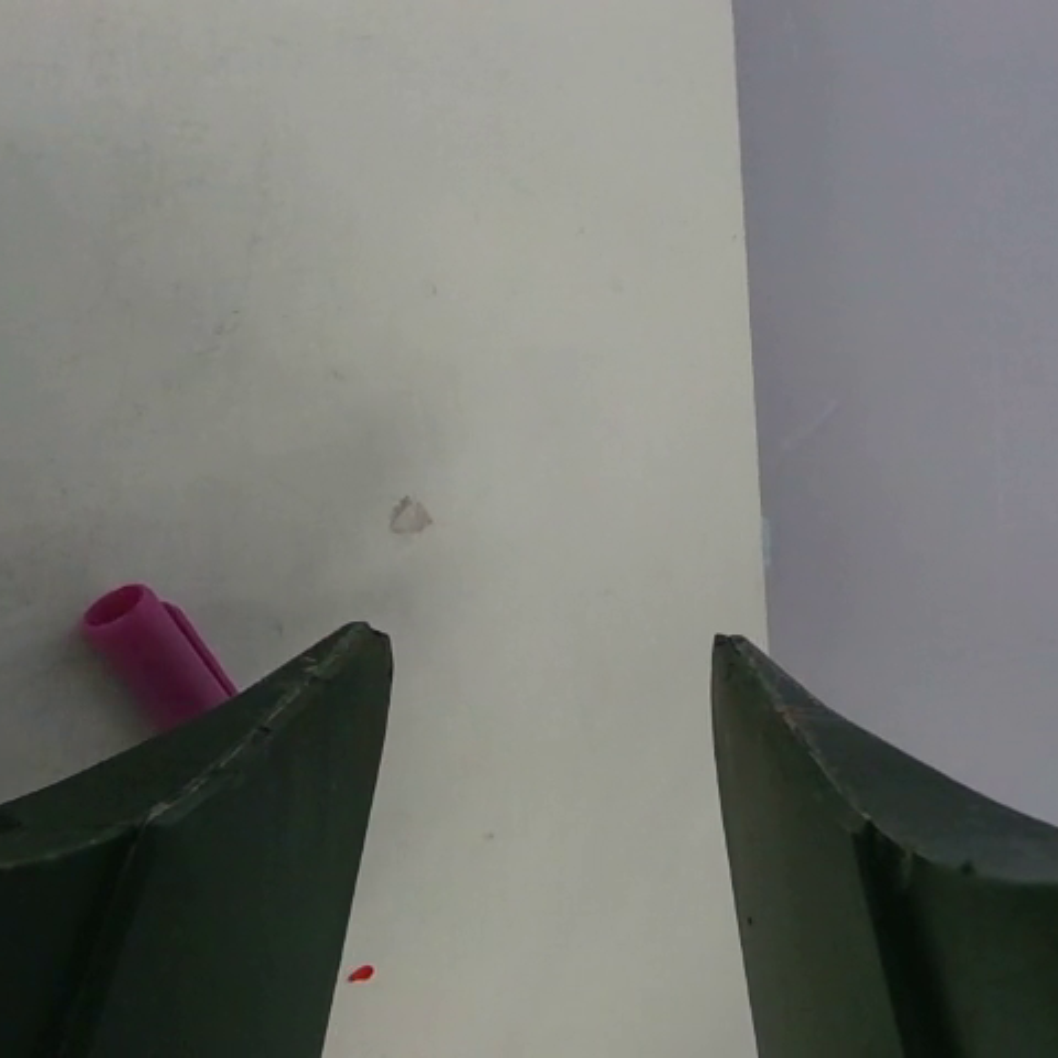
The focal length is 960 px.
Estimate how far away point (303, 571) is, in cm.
17.5
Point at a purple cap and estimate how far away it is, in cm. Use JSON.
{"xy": [137, 629], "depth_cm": 14.1}
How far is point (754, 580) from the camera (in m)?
0.356
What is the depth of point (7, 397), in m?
0.128
